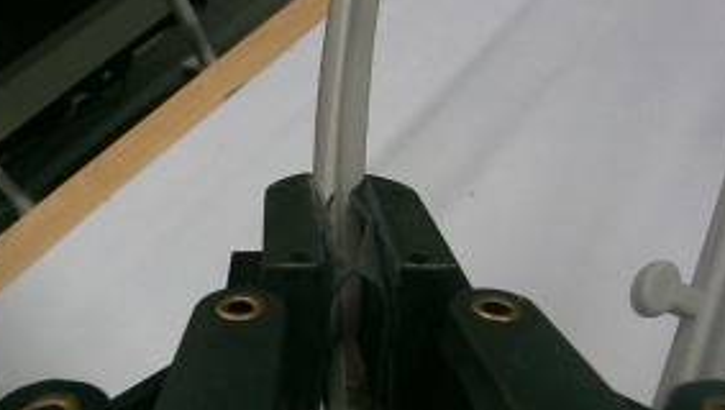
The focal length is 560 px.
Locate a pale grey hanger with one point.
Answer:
[342,93]

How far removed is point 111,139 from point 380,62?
4.874 feet

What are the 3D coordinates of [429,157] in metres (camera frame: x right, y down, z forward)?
(0.038, -0.028, 0.341)

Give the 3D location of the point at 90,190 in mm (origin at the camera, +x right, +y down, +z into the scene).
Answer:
(-219, -12, 429)

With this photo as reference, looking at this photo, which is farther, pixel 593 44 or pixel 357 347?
pixel 593 44

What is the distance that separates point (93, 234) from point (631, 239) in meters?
0.326

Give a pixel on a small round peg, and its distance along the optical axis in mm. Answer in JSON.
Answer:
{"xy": [662, 288], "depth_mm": 97}

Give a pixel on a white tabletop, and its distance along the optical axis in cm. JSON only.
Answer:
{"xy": [554, 106], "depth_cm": 34.7}

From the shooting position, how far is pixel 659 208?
277 mm

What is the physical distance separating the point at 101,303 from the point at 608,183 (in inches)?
11.42

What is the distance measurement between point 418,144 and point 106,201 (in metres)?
0.242

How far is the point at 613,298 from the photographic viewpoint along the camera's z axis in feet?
0.816

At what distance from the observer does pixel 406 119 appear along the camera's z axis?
373 mm

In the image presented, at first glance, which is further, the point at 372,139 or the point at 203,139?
the point at 203,139

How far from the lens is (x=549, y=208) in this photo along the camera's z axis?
29.2 cm

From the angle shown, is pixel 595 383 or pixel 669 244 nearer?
pixel 595 383

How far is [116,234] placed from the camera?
0.363 metres

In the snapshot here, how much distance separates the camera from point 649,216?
0.902ft

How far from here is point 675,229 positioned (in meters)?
0.267

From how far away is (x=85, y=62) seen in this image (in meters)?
1.575
